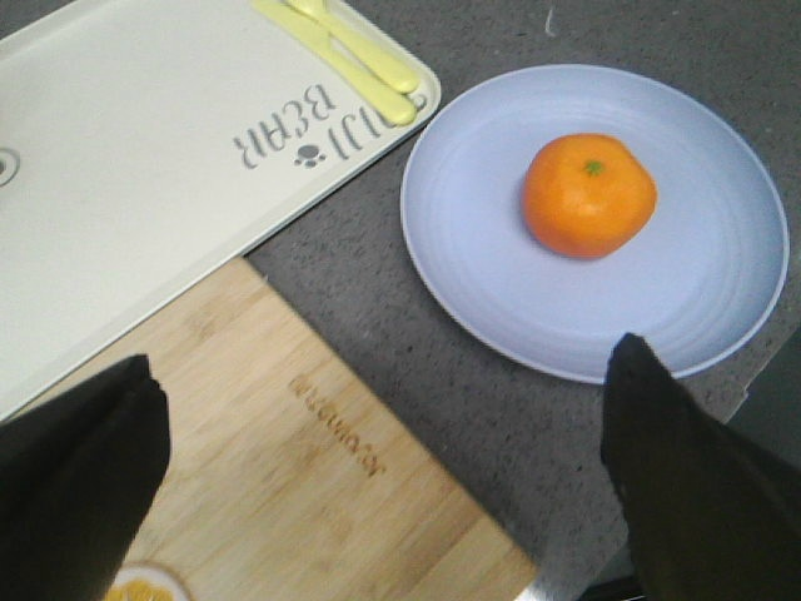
Estimate the camera's range to the orange. (in m) No need to be exact. Leave out the unit.
Answer: 0.33
How wide is the orange, so I know how far to open the claw (m)? No need to be exact. Leave out the unit.
Answer: 0.07
How much distance separates the camera from the wooden cutting board (m)? No need to be exact. Leave out the unit.
Answer: 0.31
Please report the distance between the lens and the plate located at x=693, y=284. (in m) No need to be exact. Leave out the unit.
Answer: 0.36
